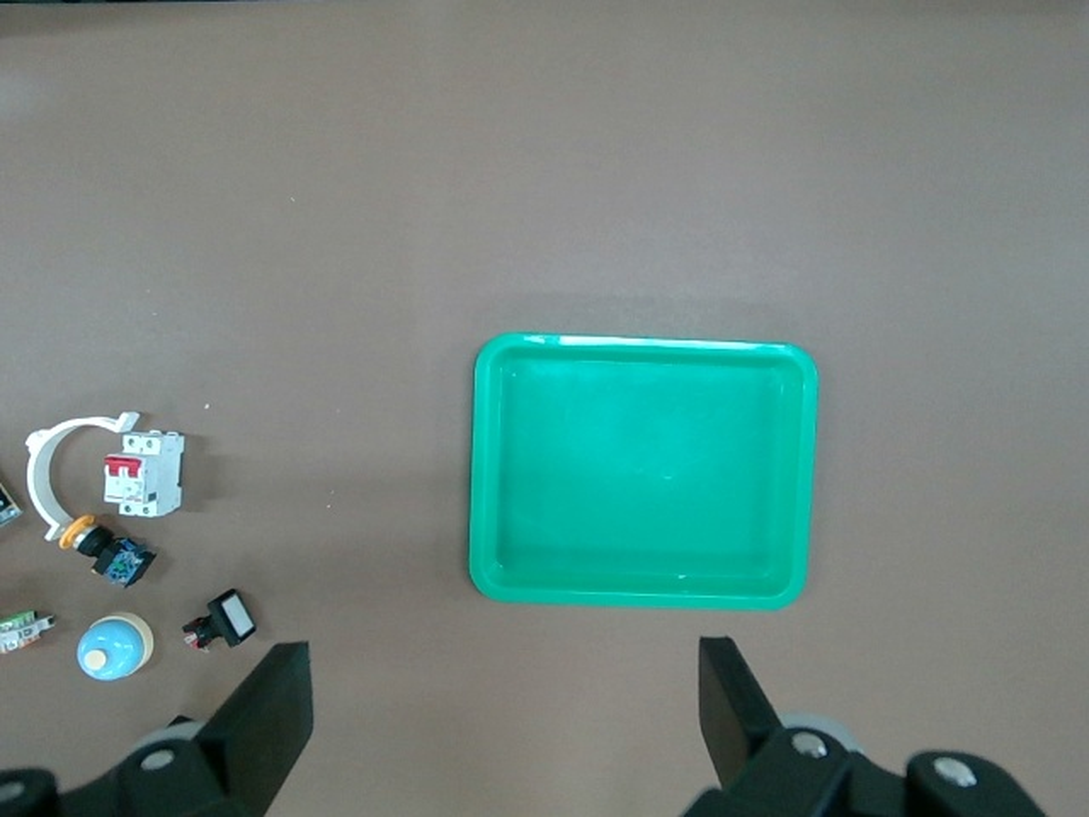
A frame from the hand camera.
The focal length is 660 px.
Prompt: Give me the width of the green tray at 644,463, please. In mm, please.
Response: It's about 330 mm across.

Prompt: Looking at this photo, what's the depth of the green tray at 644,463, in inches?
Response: Approximately 26.2 in.

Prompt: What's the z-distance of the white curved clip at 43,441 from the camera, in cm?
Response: That's 64.8 cm.

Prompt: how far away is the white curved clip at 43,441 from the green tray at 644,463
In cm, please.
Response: Looks like 59.9 cm.

